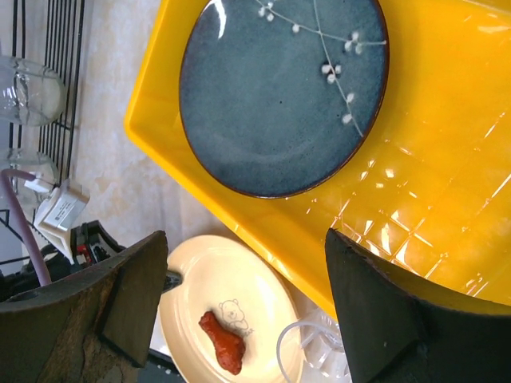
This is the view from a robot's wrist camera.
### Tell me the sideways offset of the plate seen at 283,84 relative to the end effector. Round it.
3 cm right.

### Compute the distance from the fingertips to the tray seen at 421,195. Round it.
Around 16 cm.

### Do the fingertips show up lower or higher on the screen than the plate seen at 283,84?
Lower.

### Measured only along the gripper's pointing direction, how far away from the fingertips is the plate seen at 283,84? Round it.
Around 18 cm.

